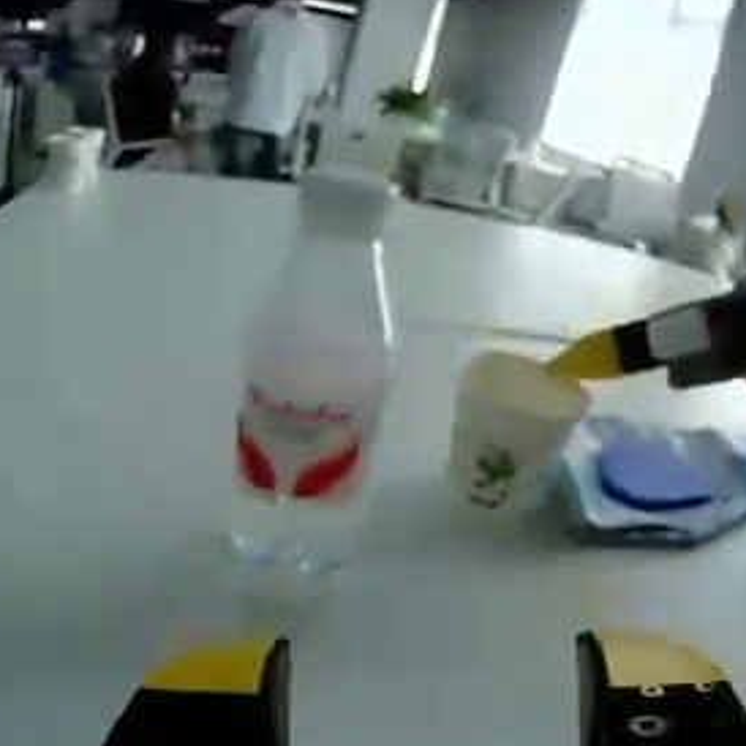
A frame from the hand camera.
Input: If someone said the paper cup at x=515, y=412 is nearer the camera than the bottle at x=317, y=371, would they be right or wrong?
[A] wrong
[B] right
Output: [A]
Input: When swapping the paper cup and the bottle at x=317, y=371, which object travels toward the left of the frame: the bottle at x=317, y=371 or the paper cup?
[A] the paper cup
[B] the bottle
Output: [A]
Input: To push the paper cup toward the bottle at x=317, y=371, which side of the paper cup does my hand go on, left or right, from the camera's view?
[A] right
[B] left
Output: [A]
